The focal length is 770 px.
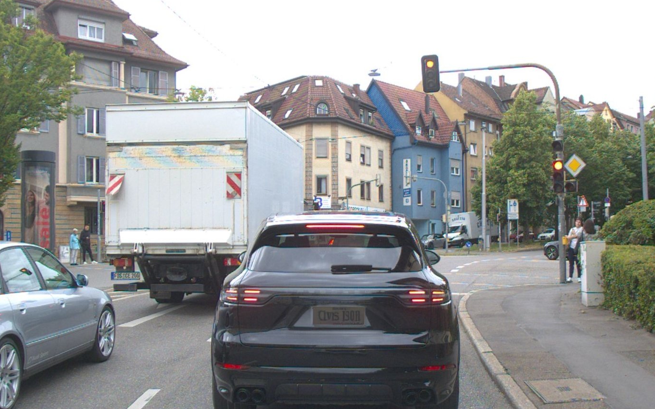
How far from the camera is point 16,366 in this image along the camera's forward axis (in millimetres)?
6388

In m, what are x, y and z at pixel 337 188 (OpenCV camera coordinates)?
(0.91, -1.35, 69.38)

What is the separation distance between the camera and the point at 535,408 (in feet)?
21.1

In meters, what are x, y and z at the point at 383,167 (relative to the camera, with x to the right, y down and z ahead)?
(5.66, -3.54, 77.67)

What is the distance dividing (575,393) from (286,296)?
9.73 ft

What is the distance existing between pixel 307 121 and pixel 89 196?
22703 millimetres

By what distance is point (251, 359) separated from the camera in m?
5.52

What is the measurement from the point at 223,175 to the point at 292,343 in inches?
313

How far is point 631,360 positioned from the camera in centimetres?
799

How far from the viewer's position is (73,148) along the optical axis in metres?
52.5

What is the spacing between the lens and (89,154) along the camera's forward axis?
175ft

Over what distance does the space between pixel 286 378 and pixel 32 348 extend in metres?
2.50

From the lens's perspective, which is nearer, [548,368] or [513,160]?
[548,368]

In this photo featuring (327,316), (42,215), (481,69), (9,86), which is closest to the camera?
(327,316)

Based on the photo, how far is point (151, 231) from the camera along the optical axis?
13.3 meters

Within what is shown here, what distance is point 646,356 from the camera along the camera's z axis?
8268mm

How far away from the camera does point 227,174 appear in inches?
519

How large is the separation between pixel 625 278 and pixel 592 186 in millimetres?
62291

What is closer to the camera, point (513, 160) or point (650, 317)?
point (650, 317)

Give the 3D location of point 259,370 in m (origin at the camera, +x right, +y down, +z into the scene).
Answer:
(-0.49, 1.14, 5.52)

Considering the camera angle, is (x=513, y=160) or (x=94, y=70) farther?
(x=513, y=160)

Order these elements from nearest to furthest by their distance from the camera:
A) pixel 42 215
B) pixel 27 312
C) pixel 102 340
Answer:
pixel 27 312 → pixel 102 340 → pixel 42 215

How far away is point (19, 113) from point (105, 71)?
26.5 m
